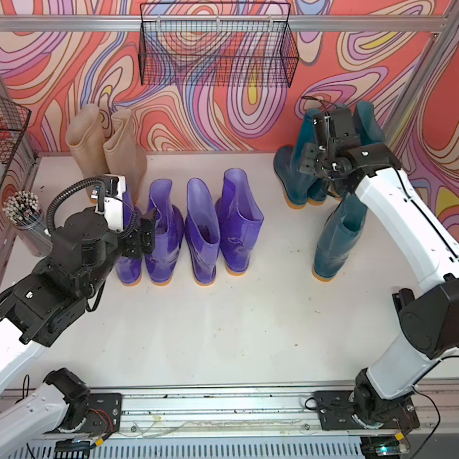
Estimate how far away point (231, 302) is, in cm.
92.7
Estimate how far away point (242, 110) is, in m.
1.148
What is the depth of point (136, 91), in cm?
109.1
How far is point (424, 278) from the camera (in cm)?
47.9
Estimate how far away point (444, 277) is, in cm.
45.1
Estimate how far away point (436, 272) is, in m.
0.459
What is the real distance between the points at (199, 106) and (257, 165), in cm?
26.9
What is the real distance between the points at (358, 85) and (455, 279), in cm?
77.8
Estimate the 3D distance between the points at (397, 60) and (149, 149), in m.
0.794
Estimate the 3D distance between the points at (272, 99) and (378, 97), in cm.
32.4
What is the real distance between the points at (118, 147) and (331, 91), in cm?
67.0
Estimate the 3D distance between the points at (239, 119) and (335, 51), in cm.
33.7
